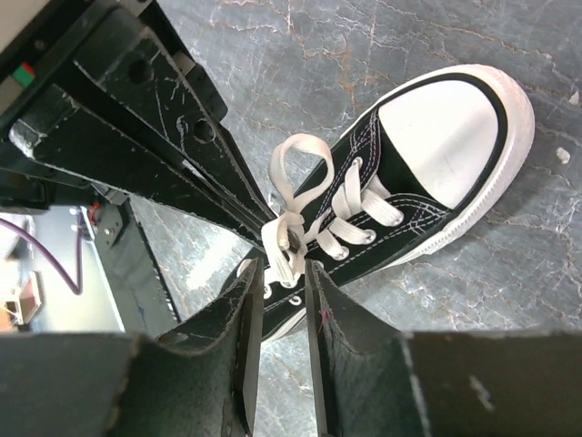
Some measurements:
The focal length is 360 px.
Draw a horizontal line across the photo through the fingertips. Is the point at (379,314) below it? Yes.
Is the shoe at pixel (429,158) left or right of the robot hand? Right.
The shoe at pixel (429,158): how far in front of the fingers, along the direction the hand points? 51 mm.
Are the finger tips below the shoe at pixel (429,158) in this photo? Yes.
